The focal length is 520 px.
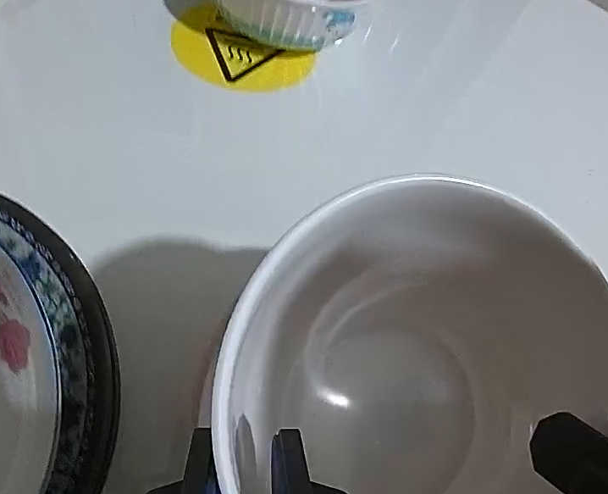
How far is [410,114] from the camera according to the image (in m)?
0.35

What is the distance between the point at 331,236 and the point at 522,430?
0.306 ft

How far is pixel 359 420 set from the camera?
163mm

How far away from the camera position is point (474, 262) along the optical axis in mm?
151

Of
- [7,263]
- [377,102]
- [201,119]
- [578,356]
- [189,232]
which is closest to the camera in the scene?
[578,356]

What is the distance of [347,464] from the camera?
15.9cm

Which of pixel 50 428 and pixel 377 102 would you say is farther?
pixel 377 102

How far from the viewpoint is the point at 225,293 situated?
249 mm

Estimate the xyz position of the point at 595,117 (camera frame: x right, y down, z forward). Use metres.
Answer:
(0.279, -0.130, 0.434)

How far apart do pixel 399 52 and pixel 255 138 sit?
157 millimetres

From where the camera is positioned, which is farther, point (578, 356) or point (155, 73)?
point (155, 73)

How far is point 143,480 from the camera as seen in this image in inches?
7.74

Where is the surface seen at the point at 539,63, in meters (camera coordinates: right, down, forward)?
(0.227, -0.179, 0.443)

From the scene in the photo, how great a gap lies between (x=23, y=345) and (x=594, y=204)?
0.40m

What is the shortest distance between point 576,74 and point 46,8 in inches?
18.86

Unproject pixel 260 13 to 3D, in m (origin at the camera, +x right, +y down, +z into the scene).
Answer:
(-0.023, -0.141, 0.291)

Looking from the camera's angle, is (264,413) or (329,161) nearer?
(264,413)

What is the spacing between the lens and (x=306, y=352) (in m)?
0.16

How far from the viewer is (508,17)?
1.543 ft

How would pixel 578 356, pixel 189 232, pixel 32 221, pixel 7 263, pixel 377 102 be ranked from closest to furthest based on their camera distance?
1. pixel 578 356
2. pixel 7 263
3. pixel 32 221
4. pixel 189 232
5. pixel 377 102

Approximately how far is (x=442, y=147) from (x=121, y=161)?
0.20m

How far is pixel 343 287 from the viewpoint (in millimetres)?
149
